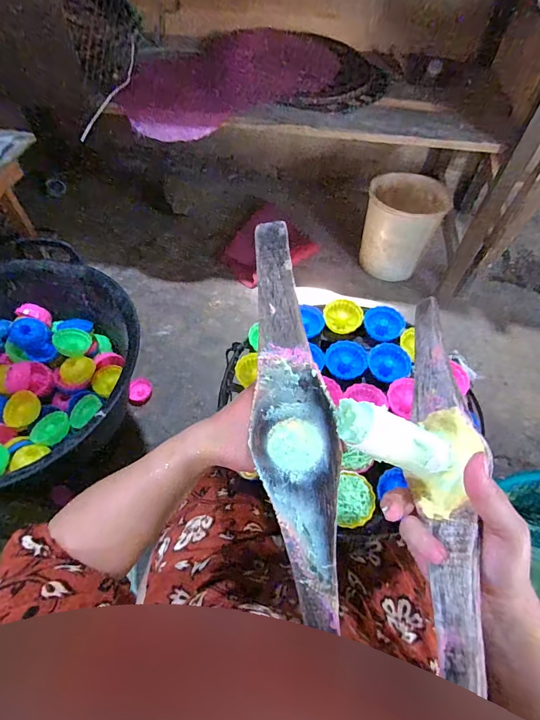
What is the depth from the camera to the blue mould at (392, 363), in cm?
56.6
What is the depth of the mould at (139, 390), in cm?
95.3
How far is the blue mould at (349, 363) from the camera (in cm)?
56.8
